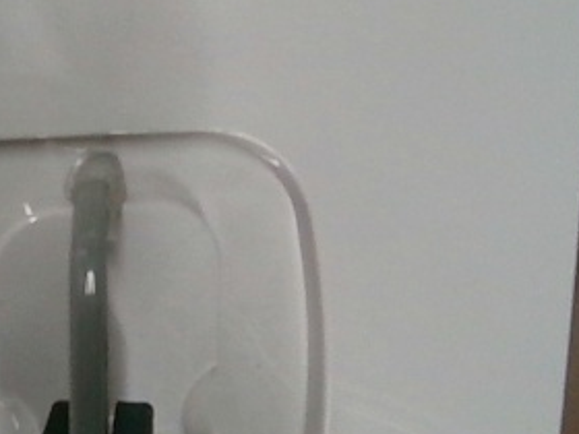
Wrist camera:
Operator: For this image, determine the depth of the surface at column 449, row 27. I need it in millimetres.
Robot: 177 mm.
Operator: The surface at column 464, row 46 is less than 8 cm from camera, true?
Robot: No.
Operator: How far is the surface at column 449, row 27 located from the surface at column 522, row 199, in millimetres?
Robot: 43 mm.
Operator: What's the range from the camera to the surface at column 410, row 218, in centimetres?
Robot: 18.2 cm.
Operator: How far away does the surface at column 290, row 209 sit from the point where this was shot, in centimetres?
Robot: 17.2 cm.
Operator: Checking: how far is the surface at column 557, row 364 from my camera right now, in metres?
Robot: 0.206 m.
